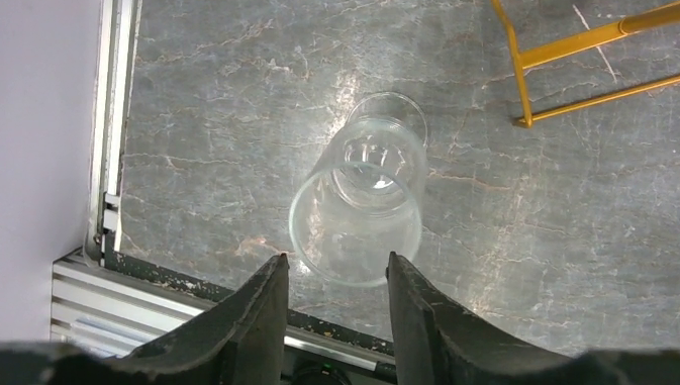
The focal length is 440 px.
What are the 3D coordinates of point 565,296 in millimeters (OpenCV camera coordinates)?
(208, 96, 395)

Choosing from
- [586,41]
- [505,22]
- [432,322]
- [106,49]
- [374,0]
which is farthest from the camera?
[106,49]

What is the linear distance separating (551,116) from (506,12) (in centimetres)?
9.1

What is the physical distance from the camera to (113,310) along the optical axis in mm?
474

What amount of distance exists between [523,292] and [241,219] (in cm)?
27.5

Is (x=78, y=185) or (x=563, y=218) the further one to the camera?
(x=78, y=185)

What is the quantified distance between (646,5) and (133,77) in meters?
0.43

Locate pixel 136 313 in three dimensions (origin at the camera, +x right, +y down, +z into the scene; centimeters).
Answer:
(-22.1, 13.2, 47.1)

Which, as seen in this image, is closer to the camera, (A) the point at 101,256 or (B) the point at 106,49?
(B) the point at 106,49

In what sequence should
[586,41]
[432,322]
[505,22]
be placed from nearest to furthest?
[432,322] → [586,41] → [505,22]

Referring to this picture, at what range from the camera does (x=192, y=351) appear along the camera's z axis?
7.3 centimetres

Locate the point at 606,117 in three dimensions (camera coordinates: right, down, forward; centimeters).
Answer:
(21.6, -6.0, 35.3)

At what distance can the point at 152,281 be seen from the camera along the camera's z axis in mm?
472

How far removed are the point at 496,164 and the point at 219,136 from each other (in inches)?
9.78

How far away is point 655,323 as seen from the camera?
38.9 centimetres

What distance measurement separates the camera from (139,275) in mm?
476

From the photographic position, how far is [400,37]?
36.2 centimetres

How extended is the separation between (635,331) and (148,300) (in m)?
0.48

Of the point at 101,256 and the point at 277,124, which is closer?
the point at 277,124

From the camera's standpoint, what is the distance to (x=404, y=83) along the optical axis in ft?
1.21

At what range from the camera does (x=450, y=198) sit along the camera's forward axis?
15.30 inches

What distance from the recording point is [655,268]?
14.83 inches

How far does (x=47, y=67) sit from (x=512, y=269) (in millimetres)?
456
